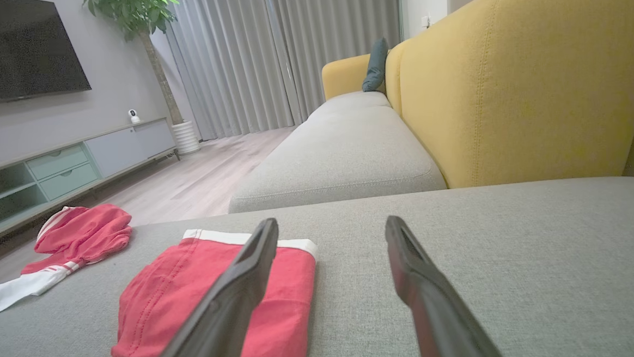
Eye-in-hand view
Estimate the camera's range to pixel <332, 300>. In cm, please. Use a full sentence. In this image, the depth of pixel <332, 300> is roughly 24.2 cm.
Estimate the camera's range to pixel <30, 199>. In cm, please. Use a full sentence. In this image, the depth of pixel <30, 199> is roughly 180.0 cm.
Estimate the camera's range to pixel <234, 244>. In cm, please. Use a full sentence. In this image, the depth of pixel <234, 244> is roughly 28.1 cm.
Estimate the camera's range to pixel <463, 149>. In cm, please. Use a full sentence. In this image, the depth of pixel <463, 149> is roughly 54.9 cm.
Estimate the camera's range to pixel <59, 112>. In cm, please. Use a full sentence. In this image, the depth of pixel <59, 112> is roughly 232.5 cm.
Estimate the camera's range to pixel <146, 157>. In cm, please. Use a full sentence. In this image, the depth of pixel <146, 157> is roughly 273.8 cm.
